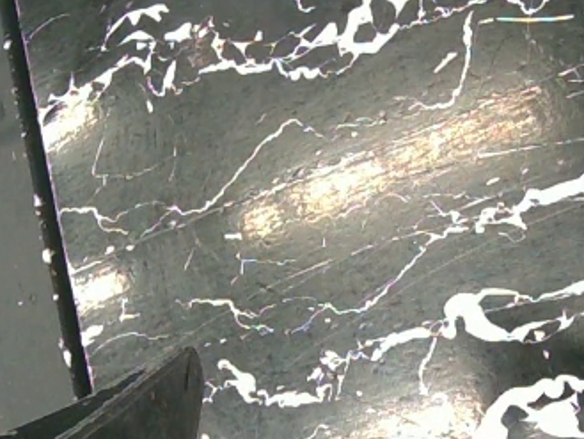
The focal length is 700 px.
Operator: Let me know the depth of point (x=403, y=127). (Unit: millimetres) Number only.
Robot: 277
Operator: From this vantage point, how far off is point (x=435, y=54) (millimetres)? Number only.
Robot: 274
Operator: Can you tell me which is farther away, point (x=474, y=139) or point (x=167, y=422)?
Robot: point (x=474, y=139)
